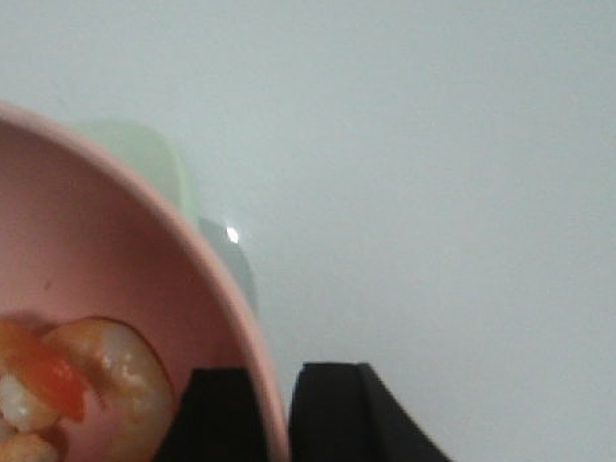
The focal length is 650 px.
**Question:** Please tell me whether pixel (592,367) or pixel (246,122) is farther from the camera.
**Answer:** pixel (246,122)

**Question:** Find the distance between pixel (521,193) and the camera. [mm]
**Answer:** 340

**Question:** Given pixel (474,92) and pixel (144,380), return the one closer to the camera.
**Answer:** pixel (144,380)

